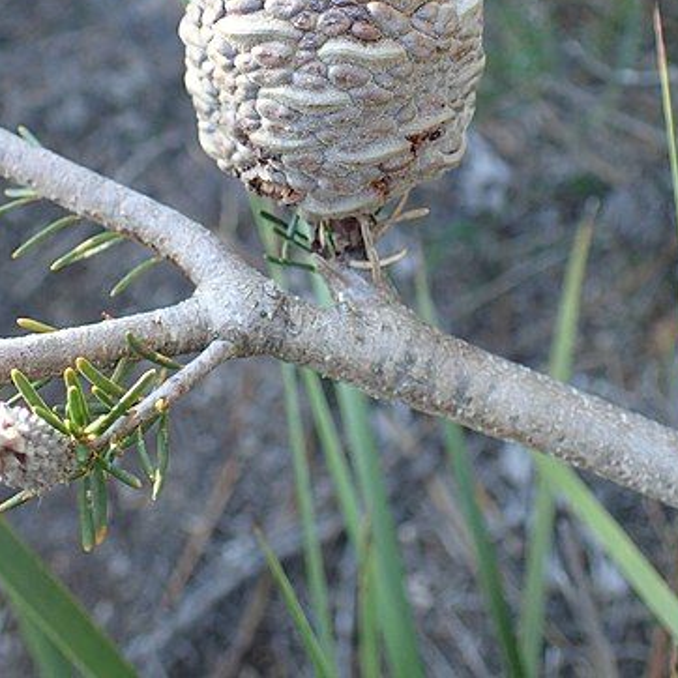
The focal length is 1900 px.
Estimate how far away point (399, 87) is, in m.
0.283
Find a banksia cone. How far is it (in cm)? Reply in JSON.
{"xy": [334, 51], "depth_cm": 27.8}
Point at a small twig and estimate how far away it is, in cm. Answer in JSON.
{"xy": [169, 392], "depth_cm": 26.4}
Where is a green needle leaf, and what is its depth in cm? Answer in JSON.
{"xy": [88, 250], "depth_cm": 31.0}
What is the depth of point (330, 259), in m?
0.303
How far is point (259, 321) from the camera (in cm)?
27.8
